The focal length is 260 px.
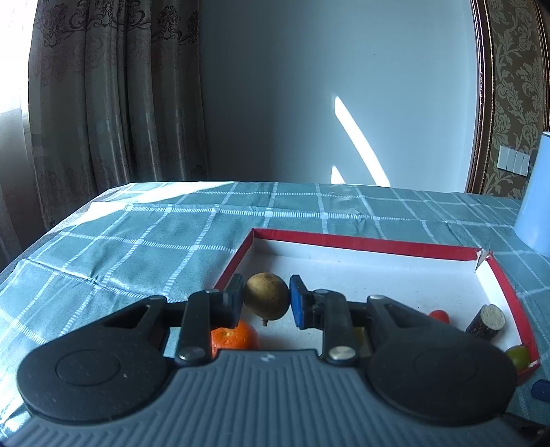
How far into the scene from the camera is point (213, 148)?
3.991 ft

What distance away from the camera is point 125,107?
2.496 ft

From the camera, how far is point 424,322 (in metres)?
0.07

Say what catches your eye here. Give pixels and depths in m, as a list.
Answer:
- brownish round fruit (266, 296): 0.130 m

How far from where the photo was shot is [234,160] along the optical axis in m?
1.21

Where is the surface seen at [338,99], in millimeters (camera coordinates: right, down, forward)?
(286, -476, 925)

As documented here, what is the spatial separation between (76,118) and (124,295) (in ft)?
2.26

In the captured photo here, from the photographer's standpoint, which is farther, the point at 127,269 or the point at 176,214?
the point at 176,214

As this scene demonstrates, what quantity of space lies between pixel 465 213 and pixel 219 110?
107.2cm

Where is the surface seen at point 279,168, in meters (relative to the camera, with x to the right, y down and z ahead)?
(0.058, -0.223, 1.151)

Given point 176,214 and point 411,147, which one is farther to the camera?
point 411,147

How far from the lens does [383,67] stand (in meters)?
0.79

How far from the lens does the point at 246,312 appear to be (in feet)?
0.76

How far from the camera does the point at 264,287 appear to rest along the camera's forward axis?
0.432ft

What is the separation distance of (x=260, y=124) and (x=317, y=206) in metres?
0.76

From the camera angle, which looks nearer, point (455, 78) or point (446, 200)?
point (446, 200)

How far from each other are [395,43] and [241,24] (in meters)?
0.67

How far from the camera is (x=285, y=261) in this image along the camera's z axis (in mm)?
305
